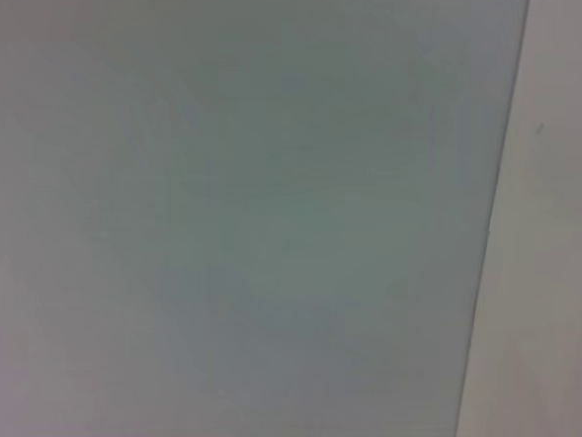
### Let me know the depth of pixel (x=480, y=90). Reply in plain English.
The camera is 0.419m from pixel (x=480, y=90).

### Tell me the distance from the camera to pixel (x=527, y=24). Reply in plain English.
It's roughly 0.402m from the lens.

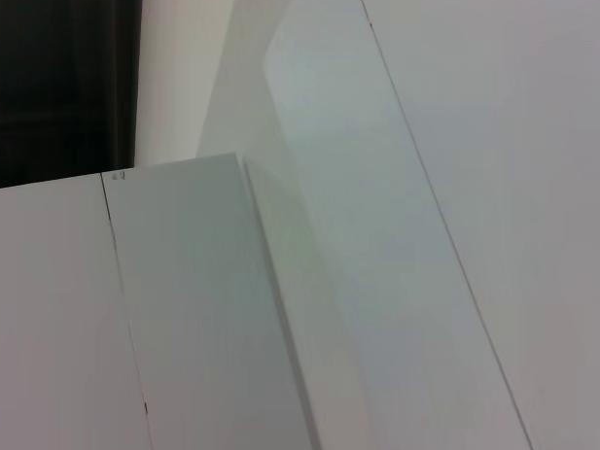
### Let me know the depth of pixel (x=528, y=272). Reply in plain English.
The camera is 0.650m from pixel (x=528, y=272).

### Tell me the distance from the camera to pixel (x=186, y=421). Reply in plain English.
It's roughly 1.383m from the lens.

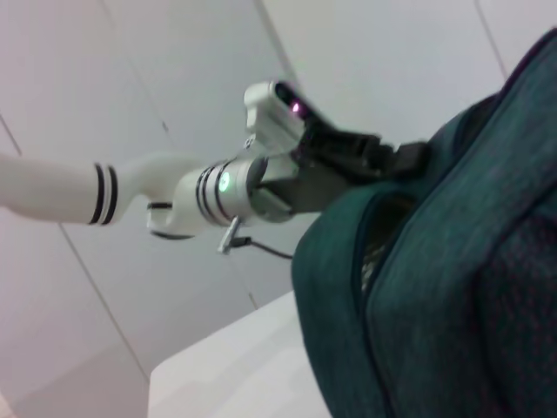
### Let me know the depth of pixel (x=182, y=379). Reply in plain English.
The camera is 0.670m from pixel (x=182, y=379).

### Tell me the distance from the camera to pixel (x=32, y=371). Reply in plain English.
It's roughly 1.436m from the lens.

